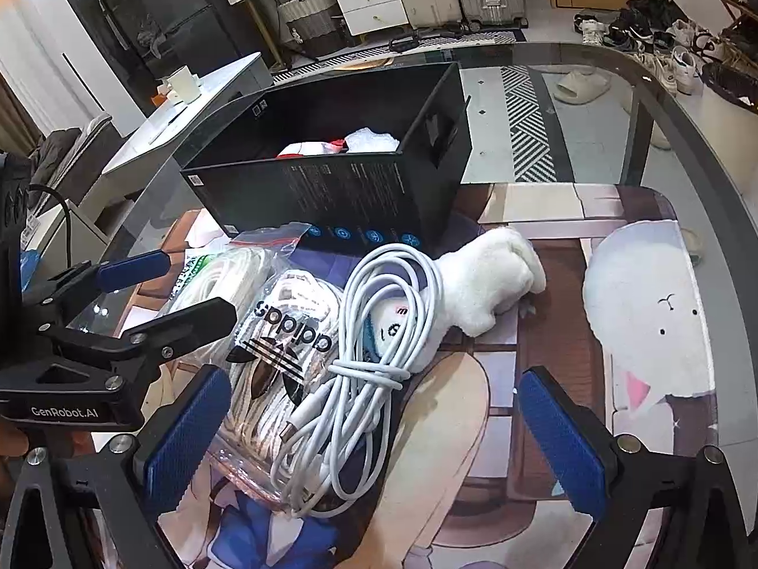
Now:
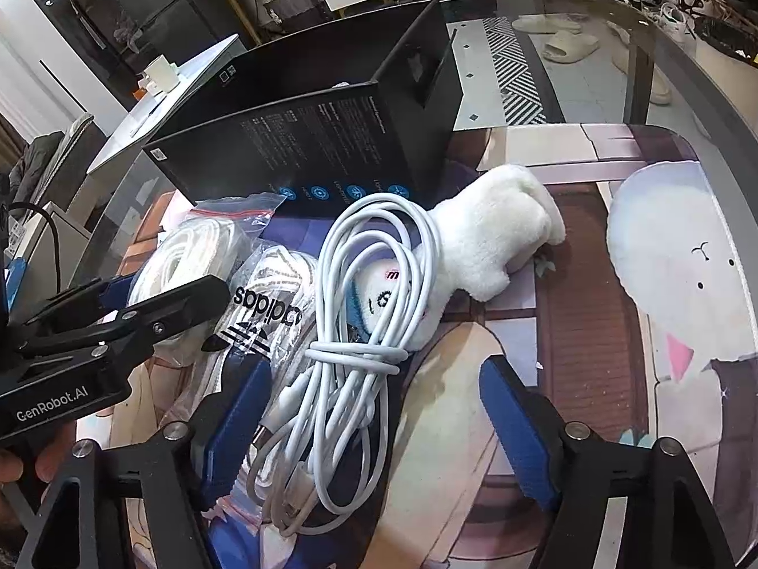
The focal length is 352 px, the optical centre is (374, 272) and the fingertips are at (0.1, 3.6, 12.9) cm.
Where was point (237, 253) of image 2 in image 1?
[265, 276]
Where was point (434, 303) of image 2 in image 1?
[433, 336]
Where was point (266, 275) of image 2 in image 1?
[291, 297]
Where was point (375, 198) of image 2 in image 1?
[392, 247]
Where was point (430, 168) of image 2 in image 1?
[437, 216]
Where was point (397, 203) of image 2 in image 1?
[409, 253]
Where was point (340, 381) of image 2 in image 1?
[354, 392]
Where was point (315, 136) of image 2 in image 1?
[344, 188]
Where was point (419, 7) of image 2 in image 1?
[440, 69]
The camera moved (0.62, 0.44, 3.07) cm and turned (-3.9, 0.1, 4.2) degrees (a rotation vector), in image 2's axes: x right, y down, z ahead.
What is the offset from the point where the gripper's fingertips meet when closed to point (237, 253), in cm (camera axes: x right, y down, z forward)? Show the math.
In image 1: (265, 276)
Lens distortion: too large to triangulate
Depth by eye ~ 15.7 cm
Right of the camera ~ -6.5 cm
Down from the camera ~ -0.9 cm
Offset = (right, down, depth) - fingertips = (-6.5, -0.9, 15.7) - (0.1, 3.6, 12.9) = (-6.6, -4.5, 2.8) cm
Is that point where the fingertips would close? no
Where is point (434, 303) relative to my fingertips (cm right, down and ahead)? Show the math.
In image 1: (433, 336)
Lens distortion: small
Corrected for the turn = (433, 336) rotated by (3.9, -0.1, -4.2) degrees = (435, 307)
Parallax in y = 307 - 303 = 4 px, too small to triangulate
Depth by eye ~ 12.3 cm
Right of the camera = (x - centre x) * depth / focal length = (434 - 374) * 12.3 / 352 = 2.1 cm
Down from the camera = (y - centre y) * depth / focal length = (303 - 272) * 12.3 / 352 = 1.1 cm
Offset = (right, down, depth) - fingertips = (2.1, 1.1, 12.3) - (0.1, 3.6, 12.9) = (2.0, -2.5, -0.6) cm
Is that point where the fingertips would close? no
